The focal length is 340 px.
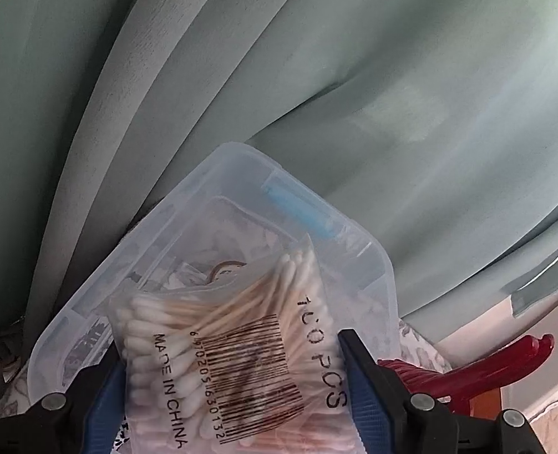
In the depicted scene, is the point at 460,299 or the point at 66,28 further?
the point at 460,299

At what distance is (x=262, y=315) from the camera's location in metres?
0.106

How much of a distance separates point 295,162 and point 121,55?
0.280m

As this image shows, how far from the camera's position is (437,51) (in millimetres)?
306

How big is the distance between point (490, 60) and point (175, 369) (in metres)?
0.420

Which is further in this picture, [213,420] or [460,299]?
[460,299]

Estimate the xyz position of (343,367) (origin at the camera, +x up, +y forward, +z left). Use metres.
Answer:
(-0.045, 0.103, -0.022)

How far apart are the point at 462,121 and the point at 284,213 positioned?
24.6 cm

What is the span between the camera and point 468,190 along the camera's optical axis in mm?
416

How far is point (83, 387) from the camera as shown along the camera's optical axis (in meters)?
0.074

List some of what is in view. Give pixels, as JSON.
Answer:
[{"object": "clear plastic container", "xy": [369, 265]}]

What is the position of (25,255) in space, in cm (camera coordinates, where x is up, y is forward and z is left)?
(-3.0, 32.7, 30.4)

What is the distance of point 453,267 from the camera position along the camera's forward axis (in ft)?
1.568

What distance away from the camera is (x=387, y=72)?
33.7cm

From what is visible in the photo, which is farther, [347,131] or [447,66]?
[347,131]

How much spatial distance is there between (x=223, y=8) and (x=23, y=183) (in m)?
0.245

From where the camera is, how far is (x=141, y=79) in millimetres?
212

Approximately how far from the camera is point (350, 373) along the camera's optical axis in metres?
0.100
